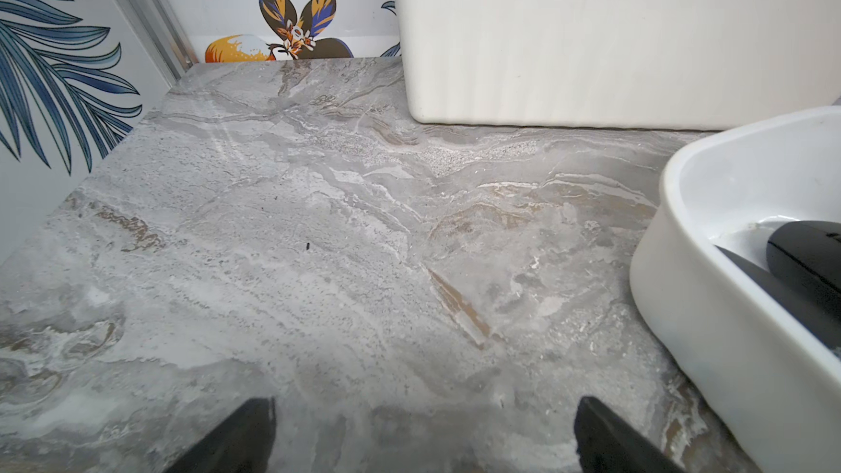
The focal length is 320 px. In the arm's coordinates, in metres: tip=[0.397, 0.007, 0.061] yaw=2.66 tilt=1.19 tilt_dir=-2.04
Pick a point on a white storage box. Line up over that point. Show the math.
White storage box: at (803, 165)
Where the gripper would land: (429, 455)
Gap right in the image ~ 0.197 m
Gap up in the image ~ 0.112 m
Image right, in the arm's axes = (cos(yaw), sin(yaw)) = (cos(2.66), sin(2.66)) = (-0.886, 0.463)
Image up, in the arm's axes = (-sin(yaw), cos(yaw)) = (-0.463, -0.886)
Move = gap right * image right + gap up * image up = 0.197 * (-0.886, 0.463) + 0.112 * (-0.463, -0.886) = (-0.226, -0.008) m
Goal = tip + move = (0.397, 0.007) + (-0.226, -0.008) = (0.171, -0.001) m
Length of the move = sqrt((-0.226)**2 + (-0.008)**2) = 0.226 m
Lined up before moving (within 0.02 m)? 0.226 >= 0.02, so no
